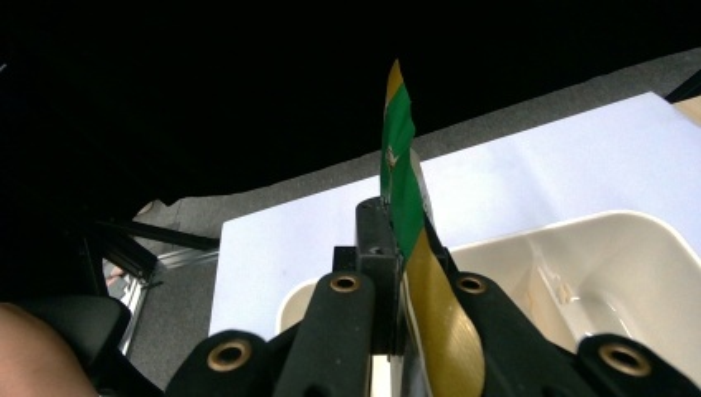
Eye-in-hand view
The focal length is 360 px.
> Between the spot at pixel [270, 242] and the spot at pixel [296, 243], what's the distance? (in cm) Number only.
3.4
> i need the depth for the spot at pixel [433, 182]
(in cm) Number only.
38.3
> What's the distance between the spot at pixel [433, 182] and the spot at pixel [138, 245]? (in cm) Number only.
131.0
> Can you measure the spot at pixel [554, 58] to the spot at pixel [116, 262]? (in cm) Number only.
157.0
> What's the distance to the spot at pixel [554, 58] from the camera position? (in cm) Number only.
98.5
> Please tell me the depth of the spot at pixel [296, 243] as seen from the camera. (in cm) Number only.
38.8
